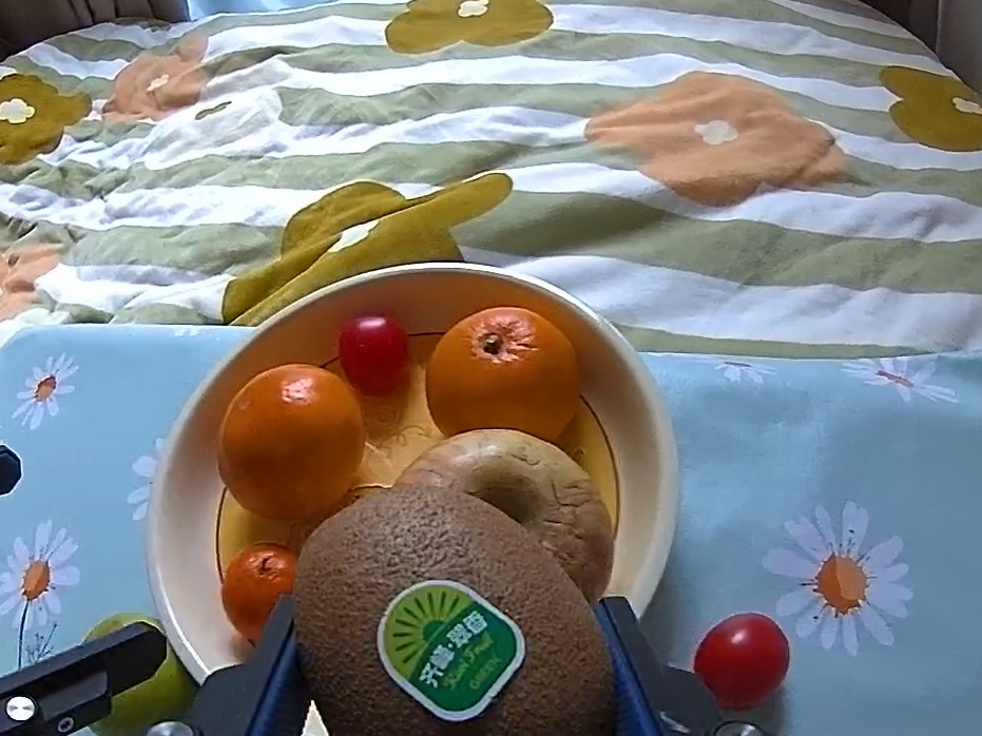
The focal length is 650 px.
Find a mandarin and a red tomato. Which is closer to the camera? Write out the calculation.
Mandarin: pixel (290, 437), depth ≈ 22.1 cm
Red tomato: pixel (742, 660), depth ≈ 18.2 cm
Comparison: 18.2 < 22.1
Closer: red tomato
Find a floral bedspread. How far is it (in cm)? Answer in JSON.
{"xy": [742, 166], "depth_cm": 57.1}
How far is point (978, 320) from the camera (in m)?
0.420
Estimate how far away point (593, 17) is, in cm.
77.0
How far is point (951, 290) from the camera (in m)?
0.444
